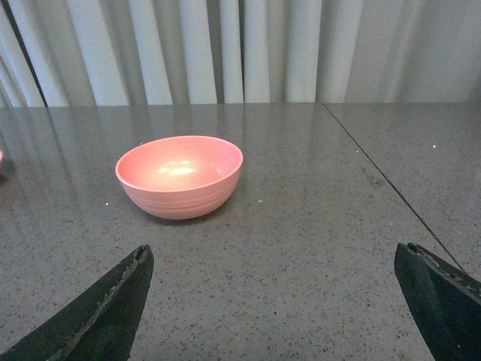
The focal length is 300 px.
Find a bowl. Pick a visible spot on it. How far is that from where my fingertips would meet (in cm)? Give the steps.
Where the fingertips would meet: pixel (264, 251), depth: about 10.0 cm
Bowl: pixel (180, 200), depth: about 27.7 cm
Forward = object depth - fingertip depth = 27.7 - 10.0 = 17.7 cm
Right of the fingertips: about -6.3 cm
Down from the fingertips: about -0.7 cm
Straight-line distance = sqrt(forward^2 + right^2 + down^2) = sqrt(17.7^2 + (-6.3)^2 + (-0.7)^2) = 18.8 cm
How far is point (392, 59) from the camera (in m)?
0.695
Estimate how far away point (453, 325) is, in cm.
7.6
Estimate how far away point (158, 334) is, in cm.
21.0
